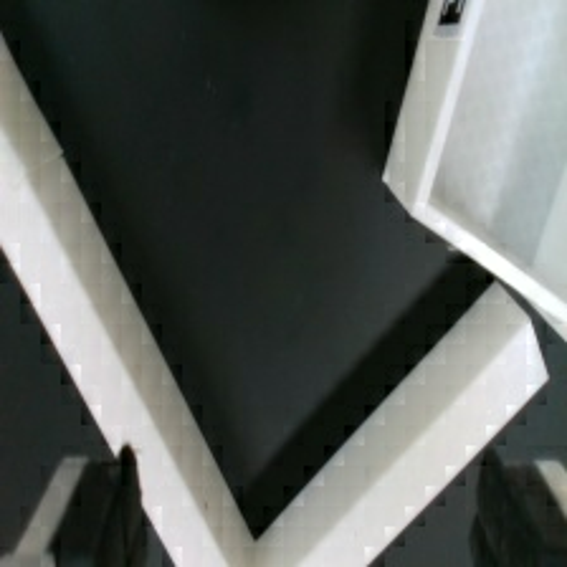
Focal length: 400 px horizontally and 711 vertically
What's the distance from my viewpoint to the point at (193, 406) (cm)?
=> 21.3 cm
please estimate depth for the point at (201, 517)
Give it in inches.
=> 7.4 in
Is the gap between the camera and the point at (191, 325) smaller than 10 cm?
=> No
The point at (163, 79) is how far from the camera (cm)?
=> 18.3 cm
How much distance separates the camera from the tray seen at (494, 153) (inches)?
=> 7.5 in
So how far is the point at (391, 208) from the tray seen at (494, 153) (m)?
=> 0.050 m
